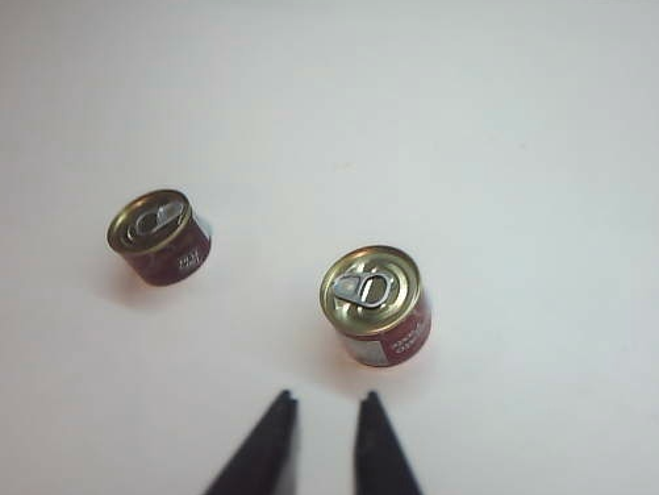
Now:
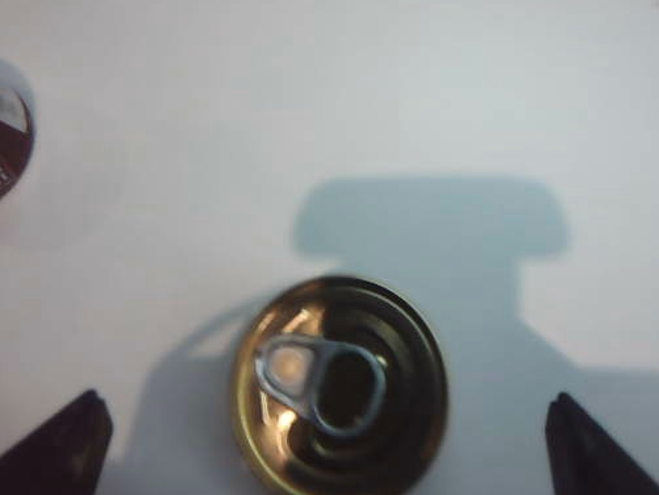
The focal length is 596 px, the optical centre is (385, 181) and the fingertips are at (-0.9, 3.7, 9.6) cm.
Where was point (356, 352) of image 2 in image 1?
[379, 275]
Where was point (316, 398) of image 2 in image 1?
[359, 294]
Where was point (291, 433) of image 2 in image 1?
[348, 311]
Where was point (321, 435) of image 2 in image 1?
[362, 309]
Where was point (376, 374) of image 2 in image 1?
[387, 282]
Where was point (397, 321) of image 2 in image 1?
[400, 264]
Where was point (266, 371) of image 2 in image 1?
[336, 288]
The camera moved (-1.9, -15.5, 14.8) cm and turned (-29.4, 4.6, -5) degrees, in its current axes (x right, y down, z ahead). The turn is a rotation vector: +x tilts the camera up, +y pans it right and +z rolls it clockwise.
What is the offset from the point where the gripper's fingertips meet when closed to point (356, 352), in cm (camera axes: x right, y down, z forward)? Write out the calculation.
Match in image 1: (379, 275)
Lens distortion: small
Corrected for the turn = (379, 275) rotated by (29.4, -4.6, 5) degrees = (334, -44)
Shift in y = -44 - 352 = -396 px
Pixels from centre = -44 - 181 = -225 px
Depth = (focal length * move down - pixels from centre * move ahead) / shift = (596 * (-15.5) - (-225) * 14.8) / (-396) = (-9238 - (-3330)) / (-396) = -5908 / (-396) = 14.9 cm
Right of the camera = (x - centre x) * depth / focal length = (356 - 385) * 14.9 / 596 = -0.7 cm
Down from the camera = (y - centre y) * depth / focal length = (352 - 181) * 14.9 / 596 = 4.3 cm
Offset = (right, down, depth) - fingertips = (-0.7, 4.3, 14.9) - (-0.9, 3.7, 9.6) = (0.2, 0.6, 5.3) cm
Between the fingers? no
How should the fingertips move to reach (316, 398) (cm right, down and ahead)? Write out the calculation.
Match in image 1: (359, 294)
Lens distortion: small
Corrected for the turn = (359, 294) rotated by (29.4, -4.6, 5) degrees = (312, -26)
Shift in y = -26 - 398 = -424 px
Pixels from centre = -26 - 181 = -207 px
Depth = (focal length * move down - pixels from centre * move ahead) / shift = (596 * (-15.5) - (-207) * 14.8) / (-424) = (-9238 - (-3063.6)) / (-424) = -6174.4 / (-424) = 14.6 cm
Right of the camera = (x - centre x) * depth / focal length = (316 - 385) * 14.6 / 596 = -1.7 cm
Down from the camera = (y - centre y) * depth / focal length = (398 - 181) * 14.6 / 596 = 5.3 cm
Offset = (right, down, depth) - fingertips = (-1.7, 5.3, 14.6) - (-0.9, 3.7, 9.6) = (-0.8, 1.6, 5.0) cm
Between the fingers? no
